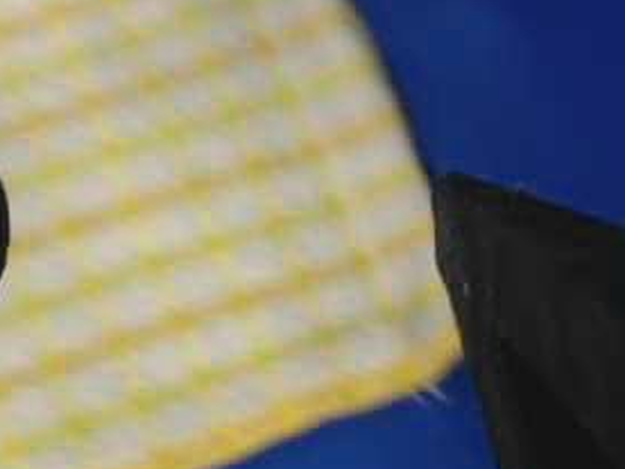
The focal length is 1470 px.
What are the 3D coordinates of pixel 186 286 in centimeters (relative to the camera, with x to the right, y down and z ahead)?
(-2.7, 1.1, 31.0)

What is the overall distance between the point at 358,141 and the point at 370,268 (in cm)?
3.0

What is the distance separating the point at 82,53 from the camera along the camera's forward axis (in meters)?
0.331

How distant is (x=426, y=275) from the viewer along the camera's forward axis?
31.4 cm

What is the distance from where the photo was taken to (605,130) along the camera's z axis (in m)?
0.331

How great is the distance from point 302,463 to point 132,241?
0.059m

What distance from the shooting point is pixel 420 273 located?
31.4 cm

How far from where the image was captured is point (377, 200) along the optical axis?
32.0 cm

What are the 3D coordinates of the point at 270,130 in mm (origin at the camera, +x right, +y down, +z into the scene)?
(-9, -23, 326)

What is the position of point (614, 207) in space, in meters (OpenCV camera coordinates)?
(0.065, -0.006, 0.323)

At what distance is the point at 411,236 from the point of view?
1.041ft

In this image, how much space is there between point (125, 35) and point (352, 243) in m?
0.072

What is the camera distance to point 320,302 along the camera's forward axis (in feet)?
1.020

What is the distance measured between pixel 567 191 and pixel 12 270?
12.1cm

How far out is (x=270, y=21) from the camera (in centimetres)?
33.6

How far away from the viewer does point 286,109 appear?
0.328 m

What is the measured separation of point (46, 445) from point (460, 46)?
0.129 metres

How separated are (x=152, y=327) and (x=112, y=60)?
0.065m
